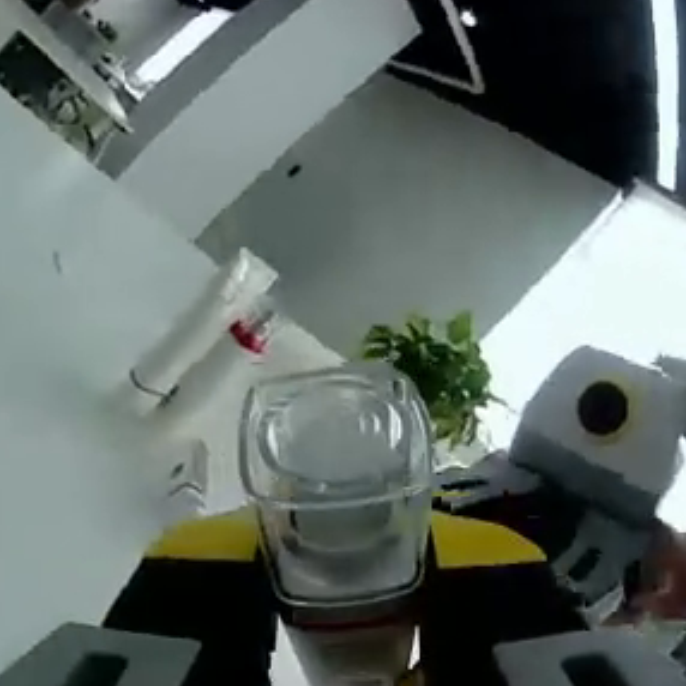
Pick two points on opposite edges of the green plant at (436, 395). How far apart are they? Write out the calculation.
Physical span: about 34.3 cm
Endpoints: (410, 316), (453, 446)
Span in pixels = sqrt((453 - 410)^2 + (446 - 316)^2) = 137 px
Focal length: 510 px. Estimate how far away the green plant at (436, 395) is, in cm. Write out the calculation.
Depth = focal length * physical span / span in pixels = 510 * 34.3 / 137 = 127.7 cm
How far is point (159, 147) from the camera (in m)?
2.626
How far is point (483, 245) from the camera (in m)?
2.920
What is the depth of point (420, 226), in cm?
315.2
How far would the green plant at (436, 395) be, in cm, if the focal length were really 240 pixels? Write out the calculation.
Depth = focal length * physical span / span in pixels = 240 * 34.3 / 137 = 60.1 cm
